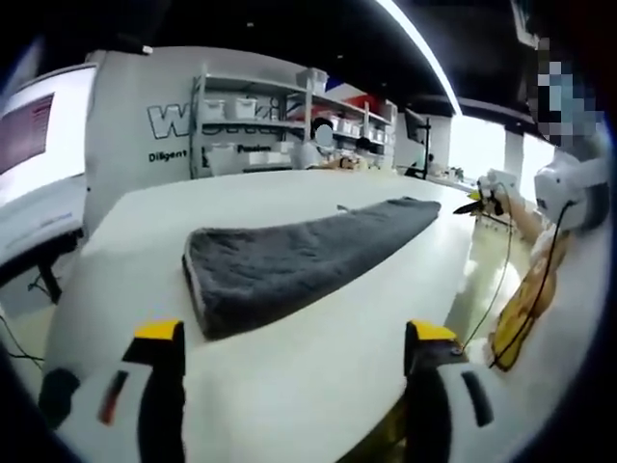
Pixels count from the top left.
The camera is separated from pixel x=469, y=219 by 0.56 m.
The camera is separated from the white tabletop at x=318, y=376 by 0.13 m.
The camera is separated from pixel x=211, y=388 by 0.11 m.
